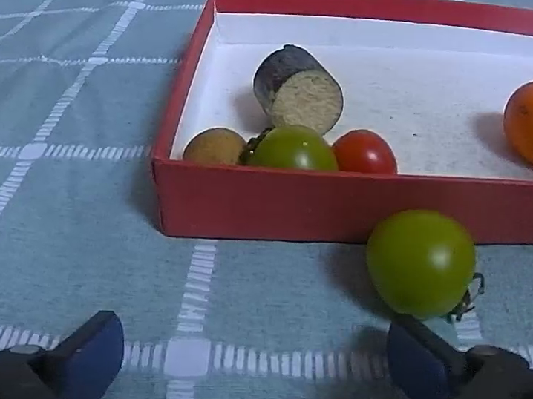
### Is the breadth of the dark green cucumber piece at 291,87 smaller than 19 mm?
no

